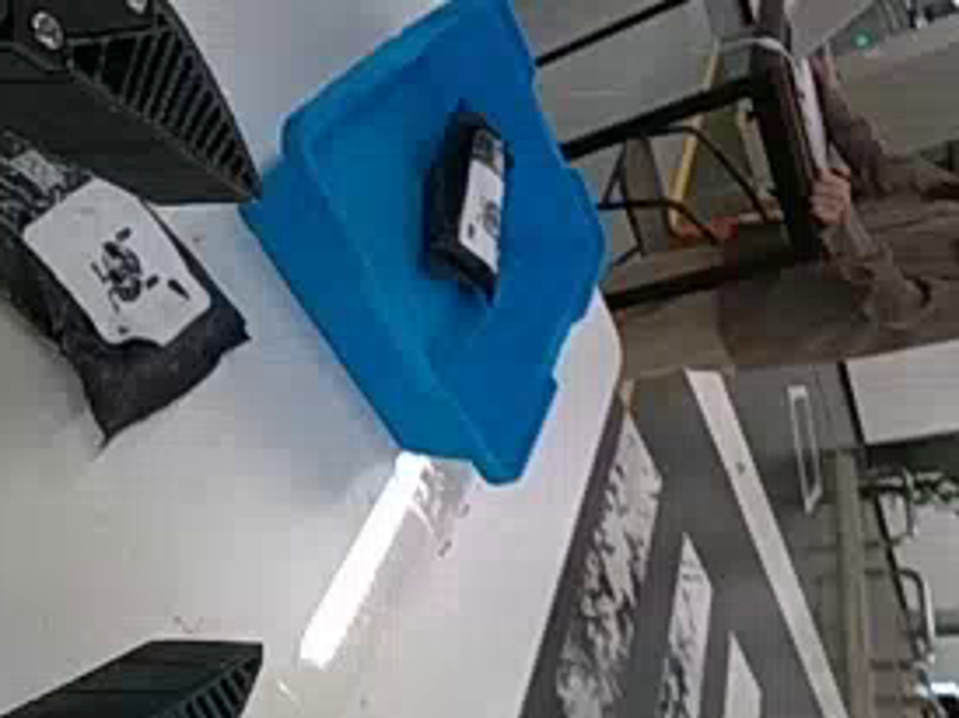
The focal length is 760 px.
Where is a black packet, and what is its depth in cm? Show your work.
Location: (474, 162)
Opposite edges: (458, 279), (474, 115)
Span in pixels = sqrt((474 - 458)^2 + (279 - 115)^2) = 165 px
Physical span: about 12.9 cm
Distance from the camera = focal length * physical span / span in pixels = 760 * 12.9 / 165 = 59.4 cm
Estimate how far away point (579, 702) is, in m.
2.24
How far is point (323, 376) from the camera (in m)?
0.43
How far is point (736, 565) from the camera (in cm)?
403.6
